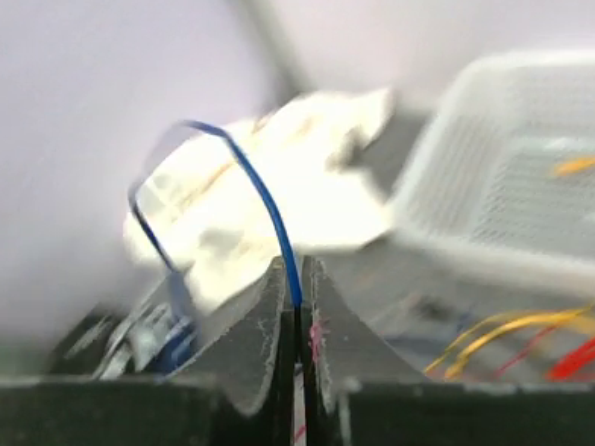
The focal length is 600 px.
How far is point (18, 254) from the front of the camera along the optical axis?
0.72 m

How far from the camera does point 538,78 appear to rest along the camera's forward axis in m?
0.62

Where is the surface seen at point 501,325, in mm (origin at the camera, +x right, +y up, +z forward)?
(188, -94, 546)

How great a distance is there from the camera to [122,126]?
0.78 meters

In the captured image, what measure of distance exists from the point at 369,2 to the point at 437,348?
0.44m

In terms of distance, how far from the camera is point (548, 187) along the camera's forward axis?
0.62m

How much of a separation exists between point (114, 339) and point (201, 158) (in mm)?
265

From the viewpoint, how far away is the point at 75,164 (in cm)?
74.1

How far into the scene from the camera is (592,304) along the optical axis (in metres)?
0.52

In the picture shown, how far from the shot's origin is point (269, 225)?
0.72m

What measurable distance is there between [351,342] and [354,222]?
0.59 meters

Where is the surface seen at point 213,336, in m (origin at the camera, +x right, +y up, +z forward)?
(-0.096, -0.128, 0.687)

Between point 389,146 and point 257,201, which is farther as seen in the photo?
point 389,146

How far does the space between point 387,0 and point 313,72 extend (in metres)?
0.23

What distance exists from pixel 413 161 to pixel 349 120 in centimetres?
23.1

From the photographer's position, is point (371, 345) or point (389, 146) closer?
point (371, 345)

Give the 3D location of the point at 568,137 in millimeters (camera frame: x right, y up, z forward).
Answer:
(299, 95, 642)

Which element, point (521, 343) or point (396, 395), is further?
point (521, 343)

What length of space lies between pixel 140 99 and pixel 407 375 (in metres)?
0.76

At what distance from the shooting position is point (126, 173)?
2.609 ft

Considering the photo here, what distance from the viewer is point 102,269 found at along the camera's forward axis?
0.80 m

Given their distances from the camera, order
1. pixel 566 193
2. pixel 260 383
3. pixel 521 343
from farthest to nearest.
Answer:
pixel 566 193
pixel 521 343
pixel 260 383

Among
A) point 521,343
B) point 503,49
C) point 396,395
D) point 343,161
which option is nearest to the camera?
point 396,395
